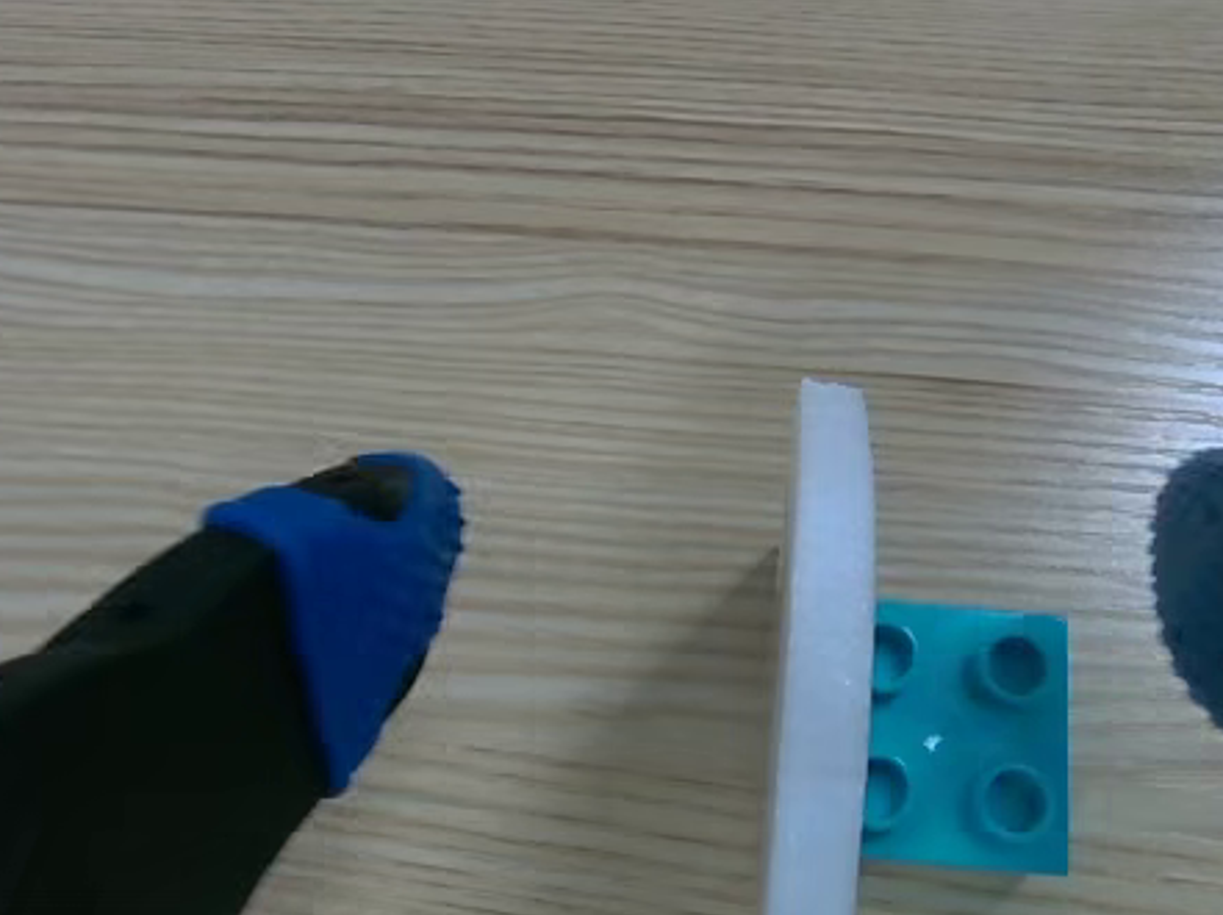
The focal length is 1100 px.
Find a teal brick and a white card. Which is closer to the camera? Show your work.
Teal brick: pixel (966, 738), depth ≈ 13.1 cm
White card: pixel (833, 680), depth ≈ 7.7 cm
Compare the depths: 7.7 < 13.1
Answer: white card
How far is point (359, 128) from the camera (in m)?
0.197
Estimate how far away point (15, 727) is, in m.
0.066
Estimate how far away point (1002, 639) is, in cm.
13.3
